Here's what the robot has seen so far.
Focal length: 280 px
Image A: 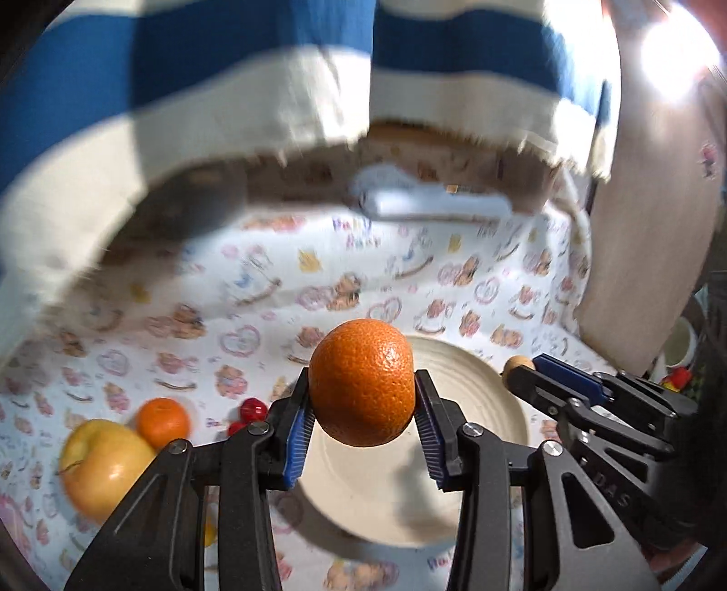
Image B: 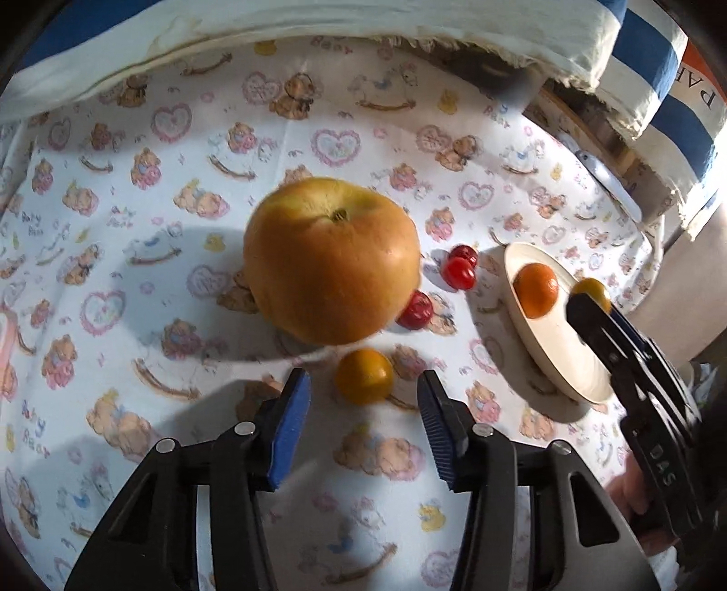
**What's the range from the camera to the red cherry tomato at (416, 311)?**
0.168 metres

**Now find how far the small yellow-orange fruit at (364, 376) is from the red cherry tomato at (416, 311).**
0.062 metres

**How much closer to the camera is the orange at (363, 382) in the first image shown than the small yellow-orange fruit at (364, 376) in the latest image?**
0.033 metres

